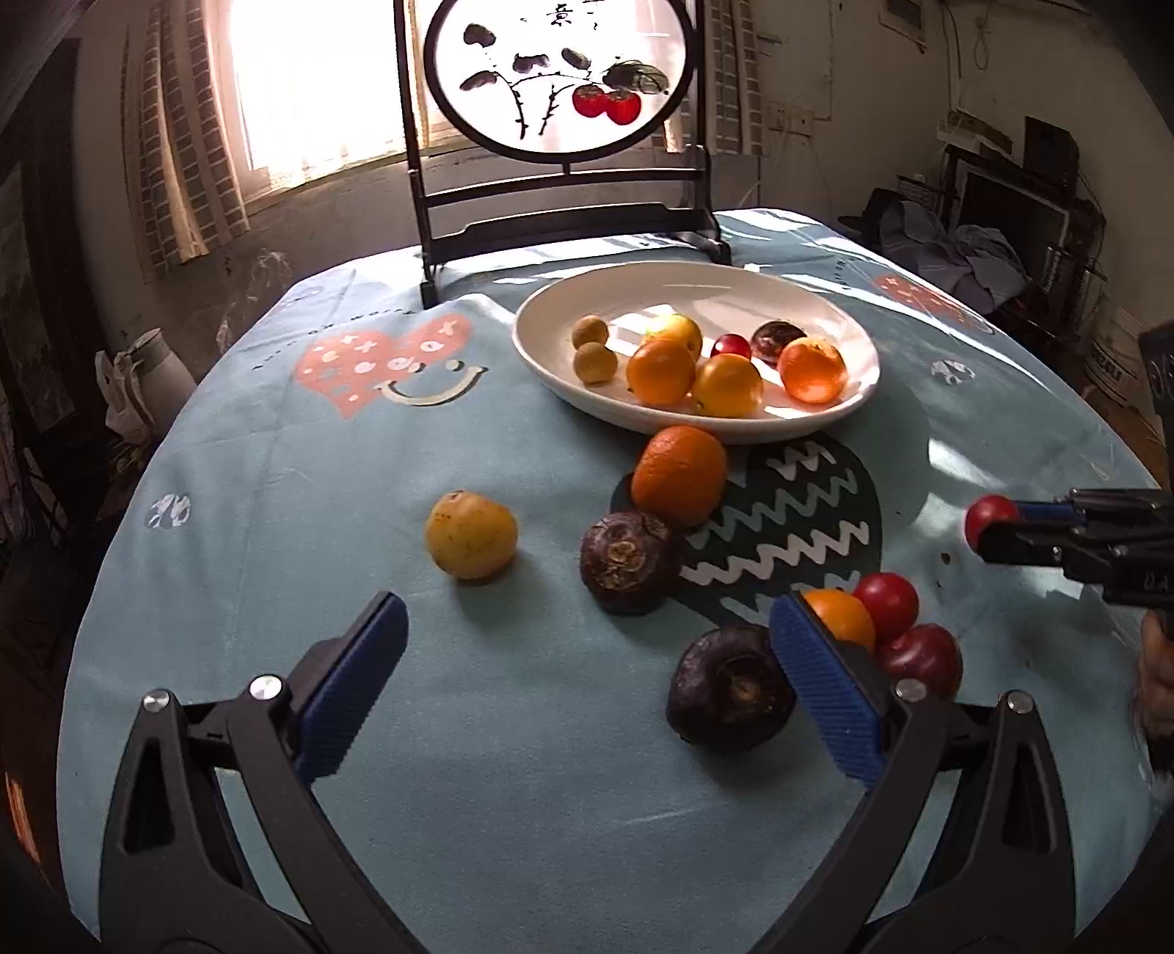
Question: I'm trying to figure out if the dark wrinkled fruit at pixel [731, 697] or the small yellow fruit at pixel [470, 534] is closer to the camera. Which?
Answer: The dark wrinkled fruit.

Question: Estimate the small yellow fruit at pixel [470, 534]'s real width, not how big it looks in the image.
Answer: About 3.9 centimeters.

Question: Given the white plate at pixel [723, 299] and the smaller orange fruit at pixel [813, 372], return the one farther from the camera.
Answer: The white plate.

Question: Estimate the distance that separates the small yellow fruit at pixel [470, 534] and the white plate at pixel [723, 299].
Answer: About 32.1 centimeters.

